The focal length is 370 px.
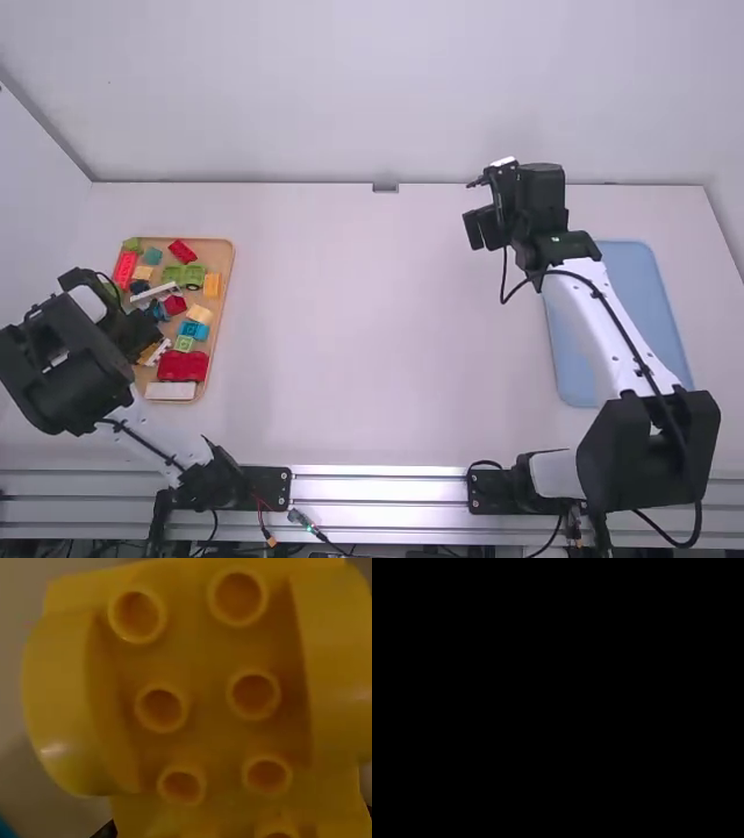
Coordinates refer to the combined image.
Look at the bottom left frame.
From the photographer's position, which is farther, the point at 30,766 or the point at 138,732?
the point at 30,766

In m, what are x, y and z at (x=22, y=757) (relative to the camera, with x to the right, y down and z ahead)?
(-0.045, 0.017, 0.107)

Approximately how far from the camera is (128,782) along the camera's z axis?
64 mm

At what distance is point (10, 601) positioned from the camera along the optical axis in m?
0.094

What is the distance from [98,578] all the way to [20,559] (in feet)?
0.117

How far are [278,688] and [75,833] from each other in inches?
3.39

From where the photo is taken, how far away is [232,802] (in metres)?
0.067

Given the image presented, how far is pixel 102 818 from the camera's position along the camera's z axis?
0.111m

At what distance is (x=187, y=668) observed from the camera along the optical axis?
0.061m

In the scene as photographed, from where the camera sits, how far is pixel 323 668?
0.165ft

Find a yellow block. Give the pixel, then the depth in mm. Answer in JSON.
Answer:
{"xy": [208, 704], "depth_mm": 61}

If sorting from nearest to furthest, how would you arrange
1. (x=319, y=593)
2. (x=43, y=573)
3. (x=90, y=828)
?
(x=319, y=593), (x=43, y=573), (x=90, y=828)

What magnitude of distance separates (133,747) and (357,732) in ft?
0.122

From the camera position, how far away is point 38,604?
9.4 centimetres

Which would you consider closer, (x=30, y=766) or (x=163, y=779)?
(x=163, y=779)

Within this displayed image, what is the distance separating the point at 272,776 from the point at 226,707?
1.4cm

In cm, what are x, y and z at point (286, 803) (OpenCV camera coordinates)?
(1.9, 2.0, 6.6)

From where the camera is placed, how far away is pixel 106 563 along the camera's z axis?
0.294ft
